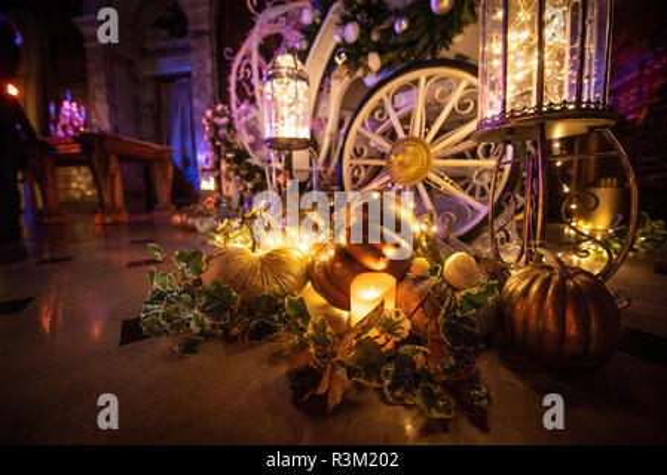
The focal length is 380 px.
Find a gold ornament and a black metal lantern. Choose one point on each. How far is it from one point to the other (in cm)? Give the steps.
Gold ornament: at (410, 161), depth ≈ 154.0 cm
Black metal lantern: at (287, 103), depth ≈ 153.9 cm
Gap in the image plane ≈ 55.2 cm
Depth gap = 154.0 − 153.9 = 0.1 cm
Total distance = √(gap in the image plane² + depth gap²) = √(55.2² + 0.1²) = 55.2 cm
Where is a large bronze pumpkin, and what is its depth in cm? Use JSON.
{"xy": [560, 315], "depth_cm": 75.4}
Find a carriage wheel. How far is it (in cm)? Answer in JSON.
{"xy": [425, 144], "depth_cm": 151.1}
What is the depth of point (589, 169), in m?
2.282
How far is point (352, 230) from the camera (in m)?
0.912
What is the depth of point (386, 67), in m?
1.643
